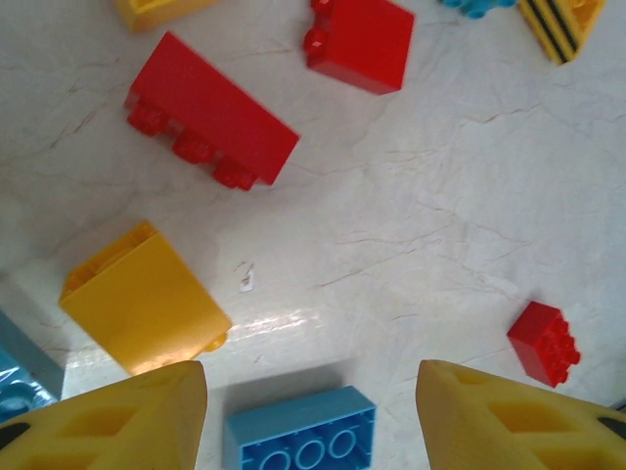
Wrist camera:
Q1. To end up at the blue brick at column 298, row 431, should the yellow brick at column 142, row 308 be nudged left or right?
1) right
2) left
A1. 1)

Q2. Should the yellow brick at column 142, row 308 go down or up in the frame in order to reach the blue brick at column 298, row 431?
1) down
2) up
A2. 1)

